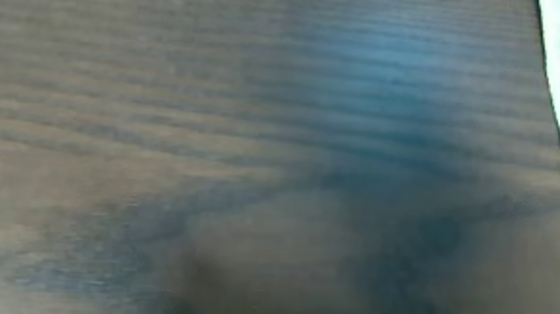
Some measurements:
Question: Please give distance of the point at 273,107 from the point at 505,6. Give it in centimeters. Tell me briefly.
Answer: distance from the point at 273,107 to the point at 505,6 is roughly 10.1cm

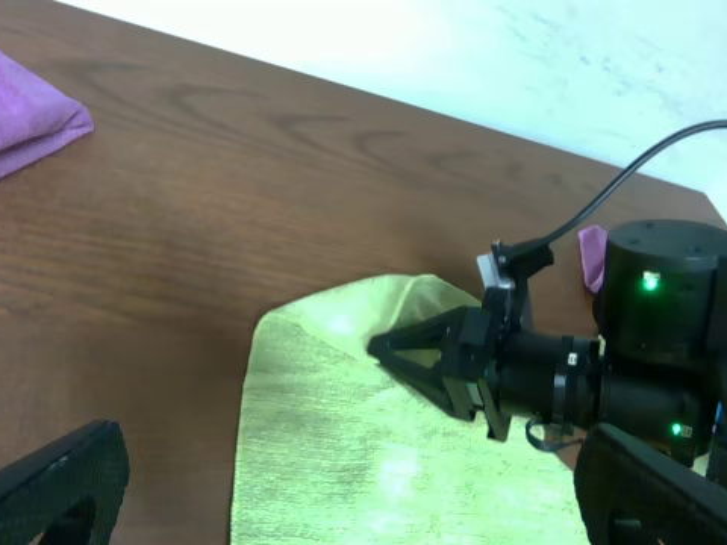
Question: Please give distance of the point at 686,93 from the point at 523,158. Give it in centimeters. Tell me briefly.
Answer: distance from the point at 686,93 to the point at 523,158 is roughly 28.8cm

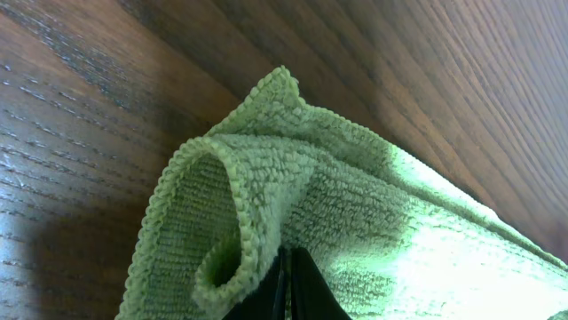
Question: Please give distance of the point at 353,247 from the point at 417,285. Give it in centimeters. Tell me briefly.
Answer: distance from the point at 353,247 to the point at 417,285 is roughly 5.9cm

